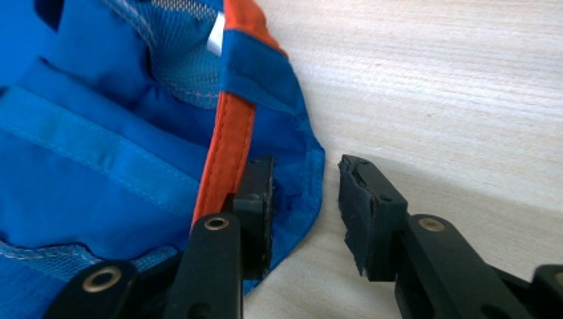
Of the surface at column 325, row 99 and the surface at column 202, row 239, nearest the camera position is the surface at column 202, row 239.
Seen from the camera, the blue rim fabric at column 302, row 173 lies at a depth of 4 inches.
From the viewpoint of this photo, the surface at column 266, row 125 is 4 inches away.
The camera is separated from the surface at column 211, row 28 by 5 inches.
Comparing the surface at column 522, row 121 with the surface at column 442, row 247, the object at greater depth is the surface at column 522, row 121.
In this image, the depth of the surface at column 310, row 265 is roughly 5 inches.
